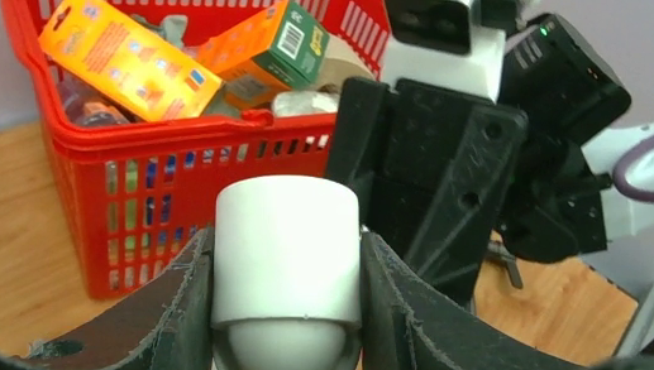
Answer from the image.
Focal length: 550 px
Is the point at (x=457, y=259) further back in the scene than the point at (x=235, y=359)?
yes
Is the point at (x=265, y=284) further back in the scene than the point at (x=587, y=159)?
no
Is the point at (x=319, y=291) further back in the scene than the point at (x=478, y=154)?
no
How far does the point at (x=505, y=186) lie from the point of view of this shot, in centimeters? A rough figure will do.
25 centimetres
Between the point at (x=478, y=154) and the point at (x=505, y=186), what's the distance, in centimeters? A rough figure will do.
2 centimetres
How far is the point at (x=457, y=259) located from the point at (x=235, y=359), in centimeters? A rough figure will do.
15 centimetres
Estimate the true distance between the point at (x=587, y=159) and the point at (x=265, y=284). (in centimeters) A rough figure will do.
29 centimetres
